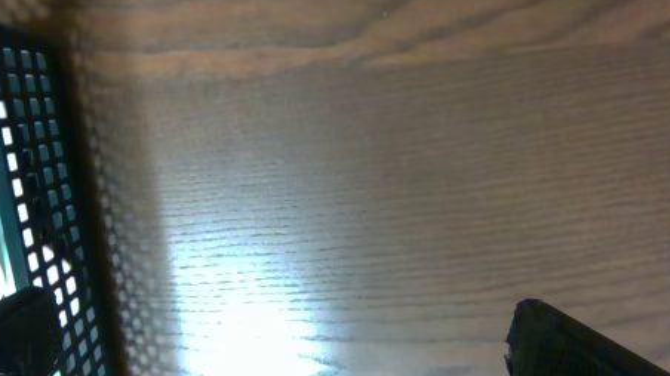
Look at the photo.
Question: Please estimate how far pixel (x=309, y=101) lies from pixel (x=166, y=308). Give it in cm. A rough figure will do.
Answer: 16 cm

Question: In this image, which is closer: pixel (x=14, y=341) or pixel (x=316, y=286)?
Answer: Pixel (x=14, y=341)

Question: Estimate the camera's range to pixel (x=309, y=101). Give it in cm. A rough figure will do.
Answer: 27 cm

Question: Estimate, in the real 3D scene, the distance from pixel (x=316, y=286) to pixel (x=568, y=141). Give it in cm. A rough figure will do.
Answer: 16 cm

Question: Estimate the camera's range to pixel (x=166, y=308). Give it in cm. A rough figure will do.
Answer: 30 cm

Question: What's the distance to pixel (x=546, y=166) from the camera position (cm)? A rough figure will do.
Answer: 28 cm

